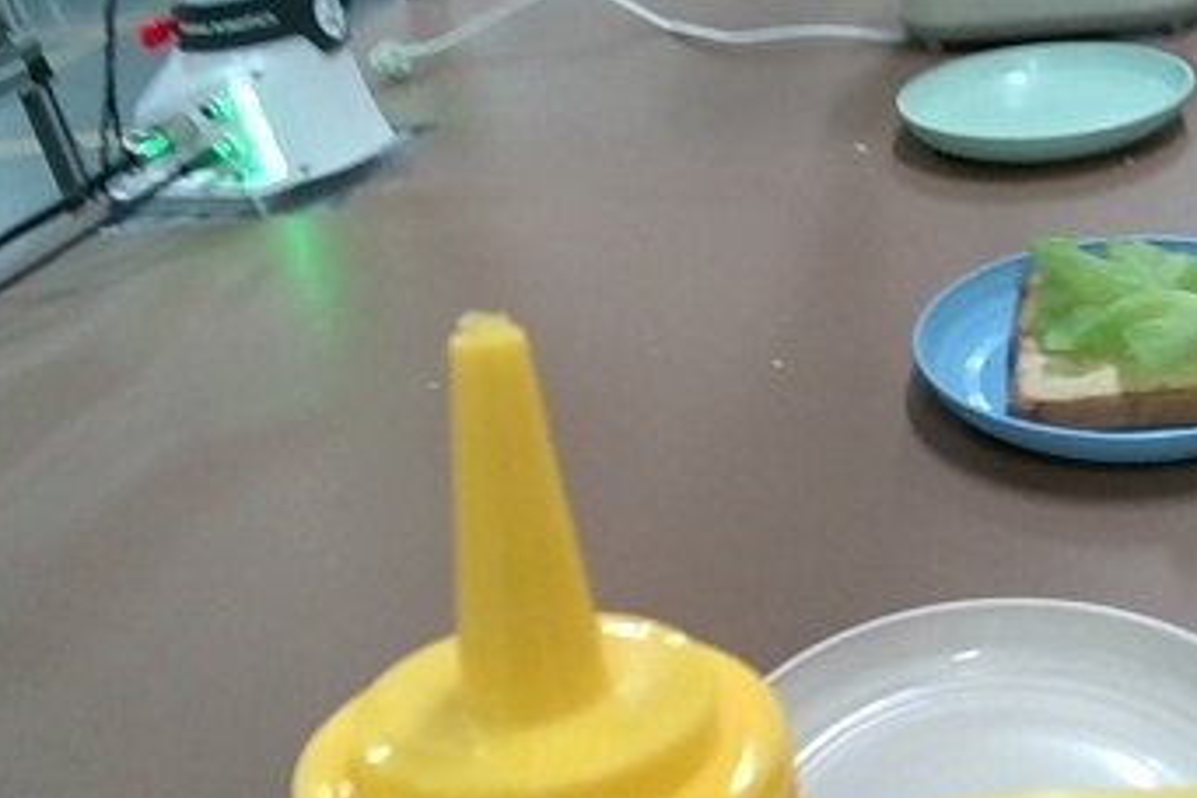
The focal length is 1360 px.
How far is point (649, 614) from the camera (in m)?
0.545
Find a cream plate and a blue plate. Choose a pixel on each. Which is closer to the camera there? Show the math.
Cream plate: pixel (1013, 106), depth: about 96.0 cm
Blue plate: pixel (967, 327), depth: about 67.1 cm
Comparison: 67.1 < 96.0
Closer to the camera: blue plate
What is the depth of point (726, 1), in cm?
138.8
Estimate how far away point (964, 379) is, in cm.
63.9
